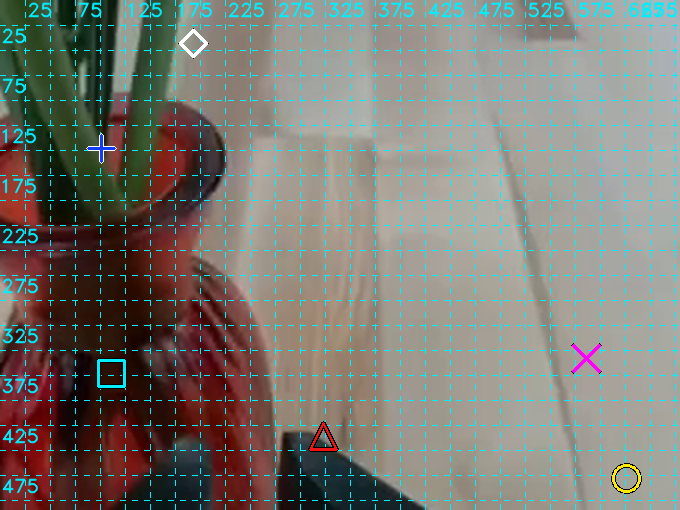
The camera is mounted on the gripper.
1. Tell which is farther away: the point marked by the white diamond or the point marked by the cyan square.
the point marked by the white diamond
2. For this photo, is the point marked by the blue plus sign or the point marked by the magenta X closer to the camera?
the point marked by the blue plus sign
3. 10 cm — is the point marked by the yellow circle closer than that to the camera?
no
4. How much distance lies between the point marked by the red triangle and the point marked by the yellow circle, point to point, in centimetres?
~7.1 cm
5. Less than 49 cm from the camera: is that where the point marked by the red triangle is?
yes
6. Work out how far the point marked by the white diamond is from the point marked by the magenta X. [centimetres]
~23.3 cm
